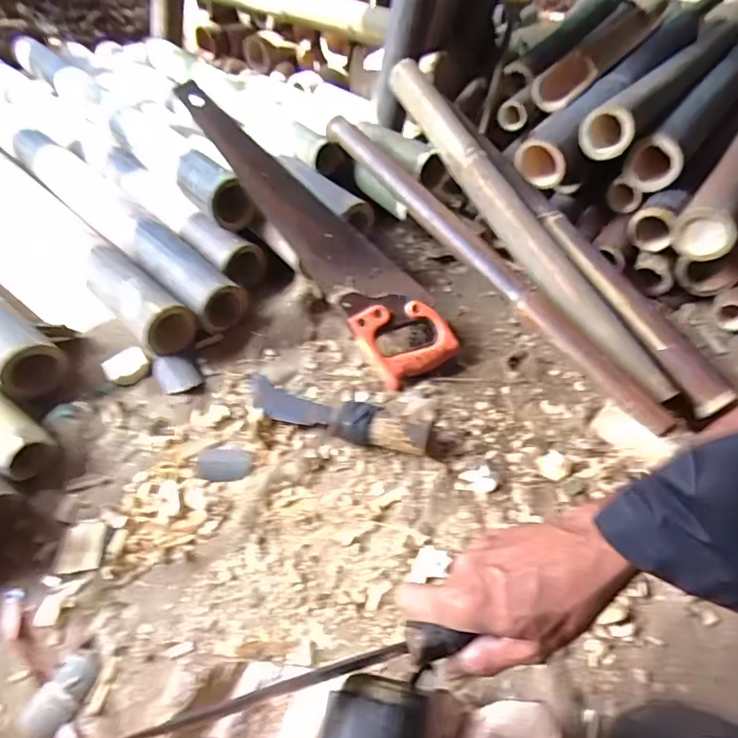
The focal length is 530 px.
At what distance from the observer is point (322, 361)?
69.8 cm

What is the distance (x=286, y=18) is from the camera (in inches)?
42.88

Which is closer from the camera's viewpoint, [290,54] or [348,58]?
[348,58]

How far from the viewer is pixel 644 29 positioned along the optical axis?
1112 mm

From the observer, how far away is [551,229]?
2.402 feet

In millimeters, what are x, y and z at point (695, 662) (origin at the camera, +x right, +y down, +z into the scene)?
(300, 270, 474)

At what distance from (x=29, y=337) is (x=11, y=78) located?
904mm

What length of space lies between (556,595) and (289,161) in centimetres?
76.9

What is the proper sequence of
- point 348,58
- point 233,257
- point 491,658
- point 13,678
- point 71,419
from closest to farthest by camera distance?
point 491,658 → point 13,678 → point 71,419 → point 233,257 → point 348,58

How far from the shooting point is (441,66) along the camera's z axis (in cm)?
107.0

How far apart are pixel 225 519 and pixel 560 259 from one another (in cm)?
51.8

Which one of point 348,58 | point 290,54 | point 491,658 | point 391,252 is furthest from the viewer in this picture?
point 290,54

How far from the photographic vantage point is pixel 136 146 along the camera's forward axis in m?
0.880

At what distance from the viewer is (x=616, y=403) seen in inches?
23.21

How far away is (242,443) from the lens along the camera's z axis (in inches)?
23.93

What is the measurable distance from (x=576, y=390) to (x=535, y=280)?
0.173 meters

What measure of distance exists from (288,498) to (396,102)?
0.709 m

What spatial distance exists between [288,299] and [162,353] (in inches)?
7.31

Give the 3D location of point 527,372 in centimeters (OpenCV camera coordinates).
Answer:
(20.9, 0.5, 69.2)

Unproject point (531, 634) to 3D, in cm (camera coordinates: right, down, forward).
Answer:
(10.1, 16.5, 32.3)

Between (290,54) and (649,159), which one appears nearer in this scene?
(649,159)

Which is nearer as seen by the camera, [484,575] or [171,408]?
[484,575]

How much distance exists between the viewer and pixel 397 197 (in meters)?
0.781
